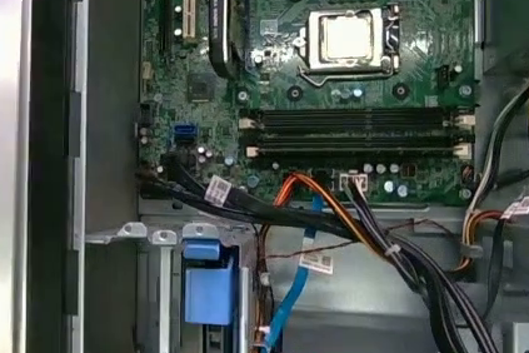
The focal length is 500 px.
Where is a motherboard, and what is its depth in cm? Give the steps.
Location: (309, 46)
Opposite edges: (143, 37), (474, 43)
Size in the image = √((474 − 143)² + (43 − 37)²) = 331 px
Real size ≈ 24.4 cm
Distance from the camera = focal length × real size / size in the image = 500 × 24.4 / 331 = 36.9 cm
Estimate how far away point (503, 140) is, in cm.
34.8
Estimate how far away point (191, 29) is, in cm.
37.2
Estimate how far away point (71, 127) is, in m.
0.24
